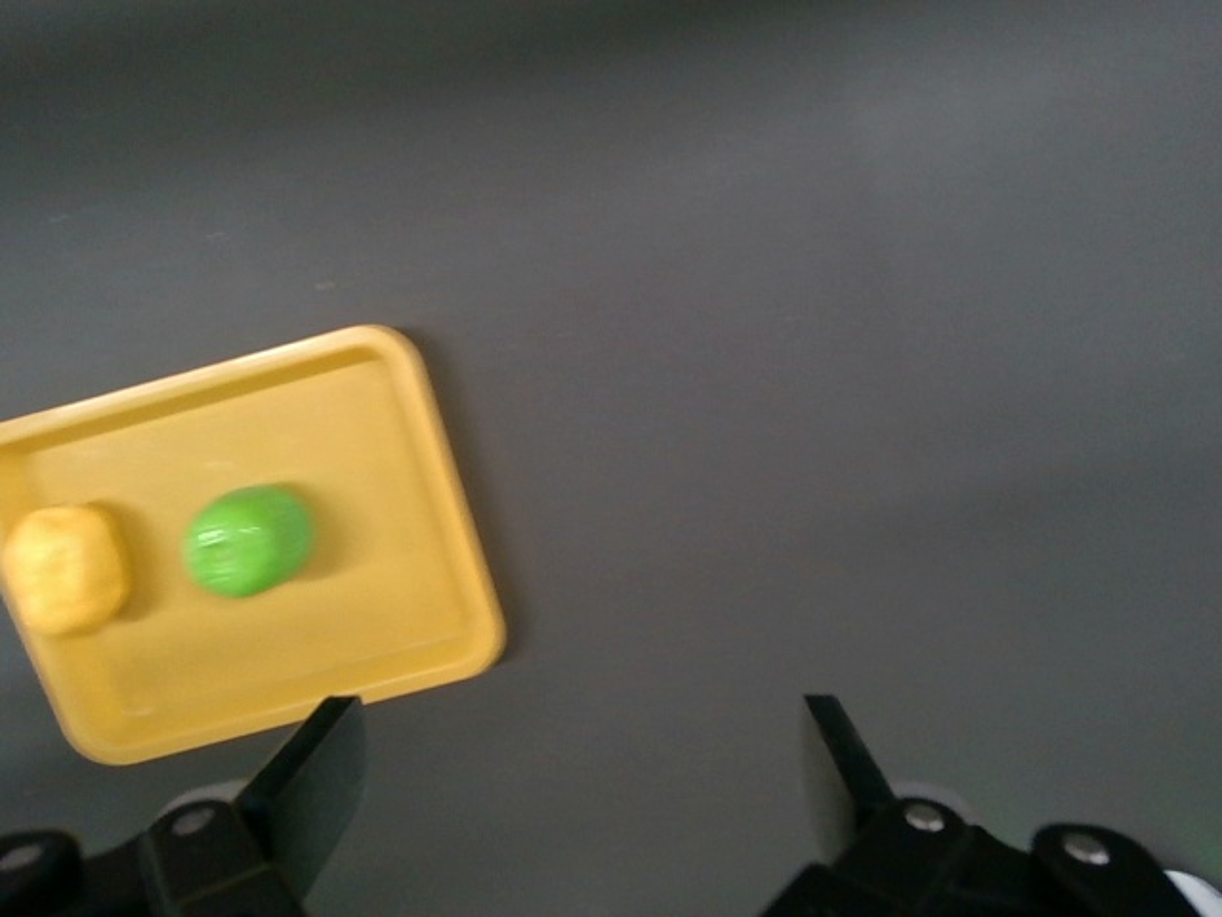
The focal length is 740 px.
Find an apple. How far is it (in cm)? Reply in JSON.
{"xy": [251, 543], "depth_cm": 48.7}
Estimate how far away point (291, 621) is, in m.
0.561
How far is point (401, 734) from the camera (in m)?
0.578
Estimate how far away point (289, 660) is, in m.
0.566
